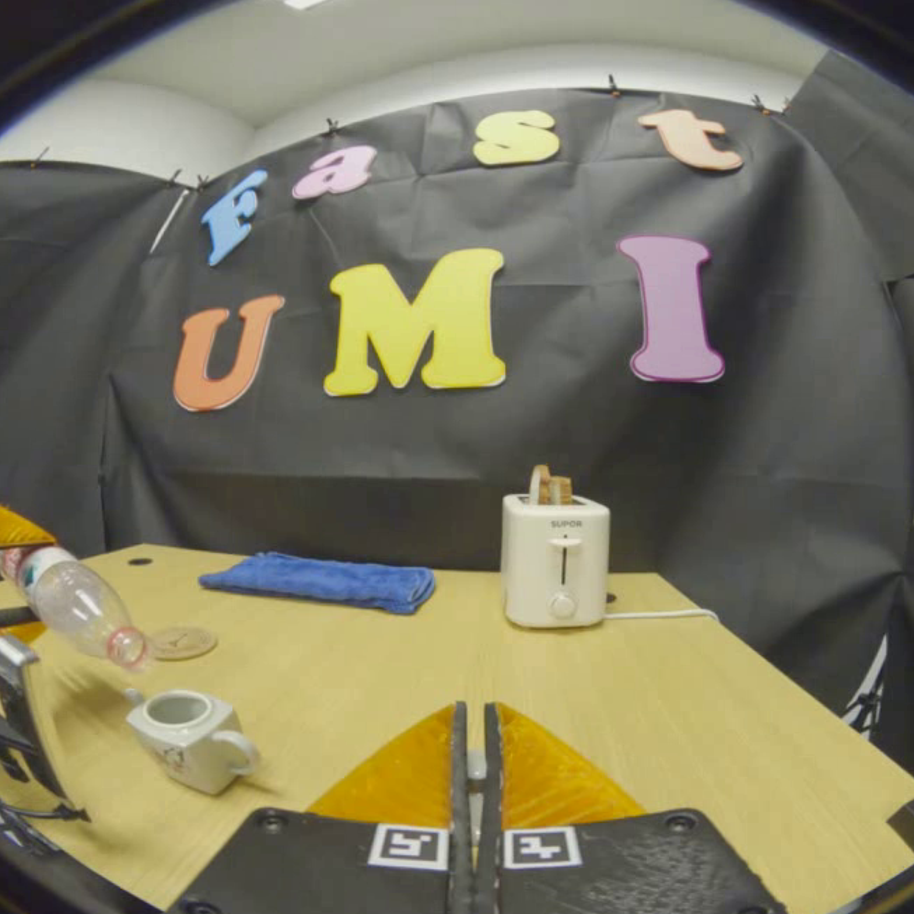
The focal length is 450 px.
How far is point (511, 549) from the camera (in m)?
0.542
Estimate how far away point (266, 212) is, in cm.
81.9
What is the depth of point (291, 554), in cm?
83.2
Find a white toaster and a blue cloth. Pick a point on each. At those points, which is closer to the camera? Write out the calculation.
White toaster: at (556, 535), depth ≈ 50.3 cm
Blue cloth: at (350, 584), depth ≈ 62.1 cm
Comparison: 50.3 < 62.1
Answer: white toaster
